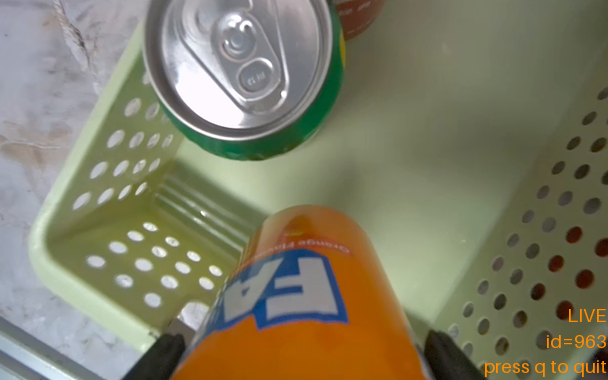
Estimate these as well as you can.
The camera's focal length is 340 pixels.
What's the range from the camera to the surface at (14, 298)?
235 millimeters
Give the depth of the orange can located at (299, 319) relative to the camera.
68 millimeters
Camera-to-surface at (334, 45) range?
95 millimeters
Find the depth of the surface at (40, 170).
222 millimeters
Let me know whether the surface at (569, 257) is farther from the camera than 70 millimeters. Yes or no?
yes
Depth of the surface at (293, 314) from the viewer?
69 millimeters
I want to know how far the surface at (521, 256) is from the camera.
183 millimeters
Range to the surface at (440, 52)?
201 millimeters
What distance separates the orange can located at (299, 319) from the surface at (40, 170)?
233 millimeters
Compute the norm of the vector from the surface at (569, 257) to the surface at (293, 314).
152 millimeters
